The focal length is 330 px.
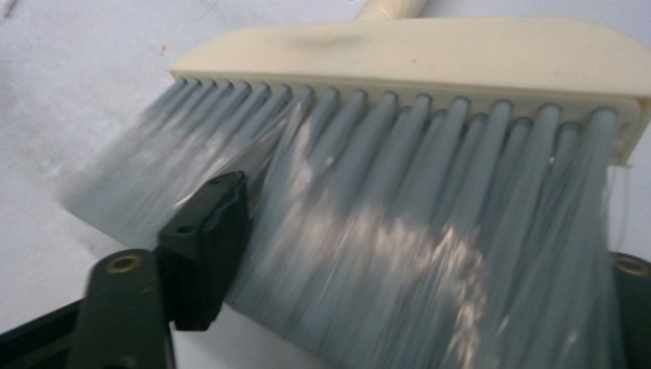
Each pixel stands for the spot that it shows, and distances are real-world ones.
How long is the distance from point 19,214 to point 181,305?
0.128 m

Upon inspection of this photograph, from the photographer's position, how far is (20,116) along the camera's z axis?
6.61 inches

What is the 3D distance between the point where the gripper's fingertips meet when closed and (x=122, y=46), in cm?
16.1

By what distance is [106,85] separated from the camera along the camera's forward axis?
171 millimetres

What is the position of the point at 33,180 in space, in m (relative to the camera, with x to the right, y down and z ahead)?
(-0.135, -0.002, 0.153)

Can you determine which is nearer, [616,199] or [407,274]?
[407,274]

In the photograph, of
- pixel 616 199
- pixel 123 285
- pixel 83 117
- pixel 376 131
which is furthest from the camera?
pixel 83 117

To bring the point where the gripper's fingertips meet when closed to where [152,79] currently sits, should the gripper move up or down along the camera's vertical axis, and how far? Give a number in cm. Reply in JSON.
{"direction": "up", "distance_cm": 6.3}

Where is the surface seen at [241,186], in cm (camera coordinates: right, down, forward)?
(-2.2, 0.0, 9.0)

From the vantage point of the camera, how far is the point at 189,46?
6.93 inches

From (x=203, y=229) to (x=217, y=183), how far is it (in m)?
0.020

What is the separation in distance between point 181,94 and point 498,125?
5.19 inches

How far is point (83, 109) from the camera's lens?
0.166 m

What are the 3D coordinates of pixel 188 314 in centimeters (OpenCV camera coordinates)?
(-3.0, 2.9, 7.3)

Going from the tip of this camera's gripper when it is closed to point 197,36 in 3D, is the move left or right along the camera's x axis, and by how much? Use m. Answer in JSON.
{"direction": "left", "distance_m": 0.077}

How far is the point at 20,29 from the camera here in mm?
192

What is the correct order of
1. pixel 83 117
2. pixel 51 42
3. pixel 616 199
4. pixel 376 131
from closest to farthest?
pixel 376 131 → pixel 616 199 → pixel 83 117 → pixel 51 42

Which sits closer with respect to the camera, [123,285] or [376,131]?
[123,285]

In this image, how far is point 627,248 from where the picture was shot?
0.390 feet

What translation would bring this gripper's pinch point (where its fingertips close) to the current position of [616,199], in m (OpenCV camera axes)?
(0.102, -0.003, 0.013)

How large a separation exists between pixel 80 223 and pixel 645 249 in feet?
0.725

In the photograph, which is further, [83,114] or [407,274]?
[83,114]

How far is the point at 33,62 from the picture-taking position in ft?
0.596

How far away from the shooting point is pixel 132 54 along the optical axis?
178 millimetres

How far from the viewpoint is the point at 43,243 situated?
14.0 cm

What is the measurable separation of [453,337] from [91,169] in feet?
0.524
